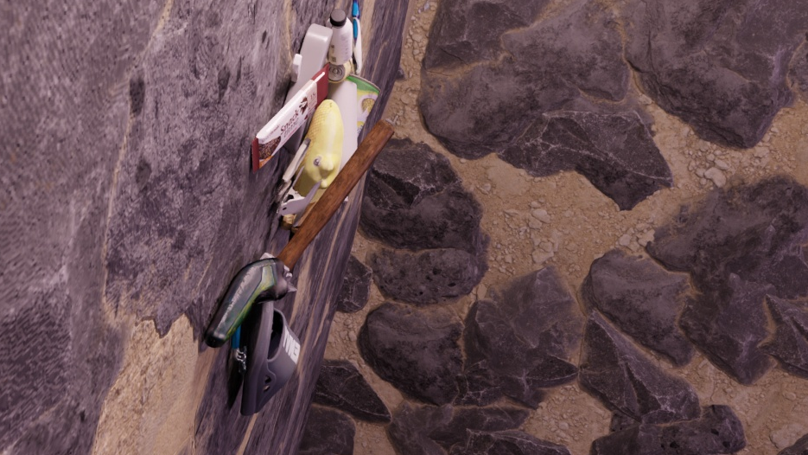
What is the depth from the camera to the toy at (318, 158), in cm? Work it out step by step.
Edges: (335, 103), (311, 202)
Actual size parallel to the image plane ≈ 15.8 cm
Apparent size = √((335 − 311)² + (202 − 103)²) = 102 px
Focal length ≈ 790 px
Depth = focal length × actual size ÷ apparent size = 790 × 15.8 ÷ 102 = 122.4 cm
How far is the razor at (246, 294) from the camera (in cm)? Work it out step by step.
Edges: (205, 336), (288, 269)
Actual size parallel to the image plane ≈ 13.1 cm
Apparent size = √((288 − 205)² + (336 − 269)²) = 107 px
Depth = focal length × actual size ÷ apparent size = 790 × 13.1 ÷ 107 = 96.7 cm
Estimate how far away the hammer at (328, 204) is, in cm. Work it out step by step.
Edges: (389, 123), (282, 264)
Actual size parallel to the image plane ≈ 26.8 cm
Apparent size = √((389 − 282)² + (264 − 123)²) = 177 px
Depth = focal length × actual size ÷ apparent size = 790 × 26.8 ÷ 177 = 119.6 cm
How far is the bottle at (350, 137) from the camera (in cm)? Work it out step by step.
Edges: (332, 84), (338, 174)
Actual size parallel to the image plane ≈ 14.7 cm
Apparent size = √((338 − 332)² + (174 − 84)²) = 90 px
Depth = focal length × actual size ÷ apparent size = 790 × 14.7 ÷ 90 = 129.0 cm
